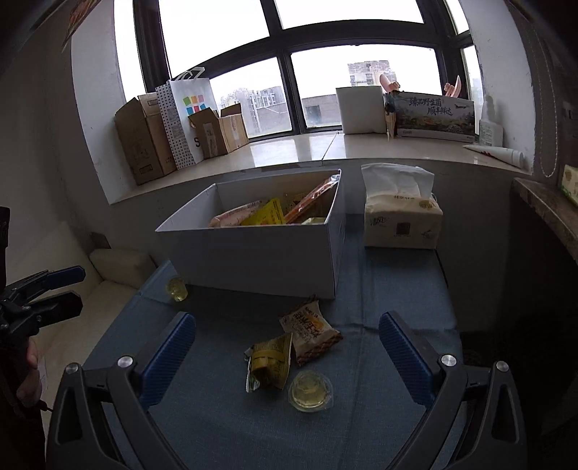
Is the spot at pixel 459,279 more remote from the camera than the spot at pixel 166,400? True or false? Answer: true
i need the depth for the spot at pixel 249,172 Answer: 0.498 m
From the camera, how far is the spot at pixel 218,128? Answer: 0.755 m
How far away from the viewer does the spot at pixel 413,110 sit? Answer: 0.509 m
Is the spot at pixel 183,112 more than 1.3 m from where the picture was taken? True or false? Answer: false
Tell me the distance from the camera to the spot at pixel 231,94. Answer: 0.883 m
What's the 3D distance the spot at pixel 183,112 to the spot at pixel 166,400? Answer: 0.946 m
